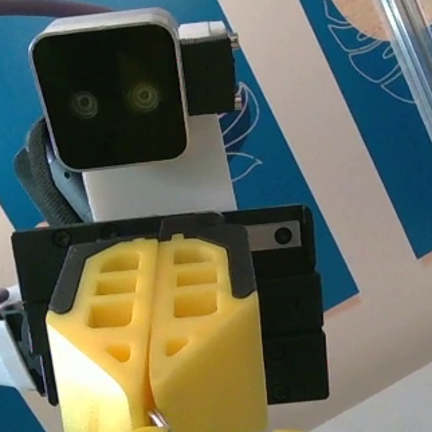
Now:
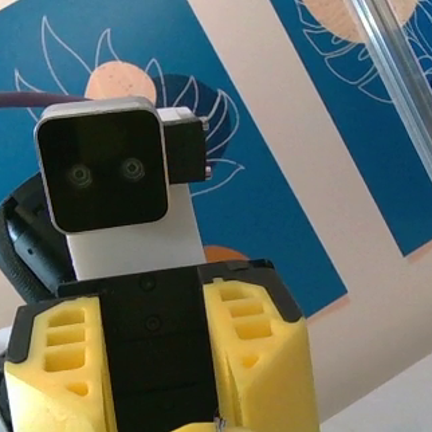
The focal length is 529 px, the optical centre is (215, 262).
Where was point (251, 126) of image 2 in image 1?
[271, 121]
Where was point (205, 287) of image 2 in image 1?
moved
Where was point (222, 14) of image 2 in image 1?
[247, 5]
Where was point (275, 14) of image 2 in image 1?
[301, 7]
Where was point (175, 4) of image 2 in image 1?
out of view
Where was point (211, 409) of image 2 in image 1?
moved
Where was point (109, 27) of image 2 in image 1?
hidden
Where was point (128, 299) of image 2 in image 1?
moved
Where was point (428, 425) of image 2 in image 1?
out of view
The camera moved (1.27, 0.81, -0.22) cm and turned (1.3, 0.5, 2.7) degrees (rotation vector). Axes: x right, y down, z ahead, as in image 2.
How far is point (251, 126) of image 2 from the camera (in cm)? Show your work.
Same point in image 1: (271, 121)
Lens distortion: small
With the camera's turn undone = (271, 121) rotated by (-1.3, -0.5, -2.7) degrees = (260, 132)
Parallax in x = 260 - 251 = 9 px, too small to triangulate
Depth ≈ 79.5 cm
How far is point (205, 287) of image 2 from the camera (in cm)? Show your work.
Same point in image 1: it moved, so can't triangulate
Depth ≈ 17.4 cm
